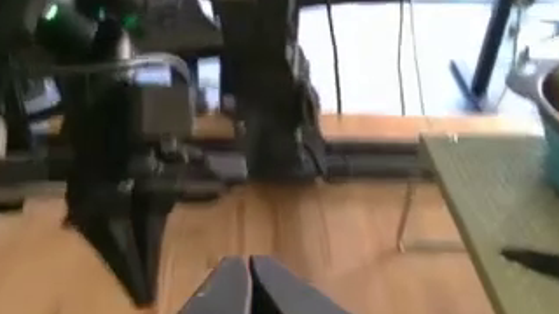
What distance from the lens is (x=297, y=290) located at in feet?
0.29

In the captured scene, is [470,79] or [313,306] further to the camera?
[470,79]

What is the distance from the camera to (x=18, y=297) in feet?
1.85

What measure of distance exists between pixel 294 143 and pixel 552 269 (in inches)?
15.57

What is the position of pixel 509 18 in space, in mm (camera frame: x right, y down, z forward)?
(980, -599, 2629)

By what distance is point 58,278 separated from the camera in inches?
23.35

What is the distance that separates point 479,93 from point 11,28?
2.76 meters

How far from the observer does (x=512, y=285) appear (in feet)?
1.41

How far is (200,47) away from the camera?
3.279 feet

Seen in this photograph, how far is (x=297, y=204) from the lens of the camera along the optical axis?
73.4 centimetres

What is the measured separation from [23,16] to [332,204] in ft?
1.64

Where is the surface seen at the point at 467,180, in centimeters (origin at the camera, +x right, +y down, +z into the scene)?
(16.6, 2.2, 53.6)

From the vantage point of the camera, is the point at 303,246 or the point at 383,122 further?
the point at 383,122

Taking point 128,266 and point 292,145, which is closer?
point 128,266

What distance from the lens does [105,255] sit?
345 mm

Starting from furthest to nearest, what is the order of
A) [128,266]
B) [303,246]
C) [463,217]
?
[303,246] → [463,217] → [128,266]

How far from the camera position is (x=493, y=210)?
50.0 centimetres

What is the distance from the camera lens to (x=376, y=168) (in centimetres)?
79.5

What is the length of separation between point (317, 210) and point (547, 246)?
306mm

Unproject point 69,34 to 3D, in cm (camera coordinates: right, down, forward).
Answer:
(-13.3, -7.8, 34.7)

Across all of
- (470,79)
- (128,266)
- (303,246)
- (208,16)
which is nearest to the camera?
(128,266)

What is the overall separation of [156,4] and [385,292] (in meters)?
0.39

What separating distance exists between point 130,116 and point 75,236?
1.232 feet
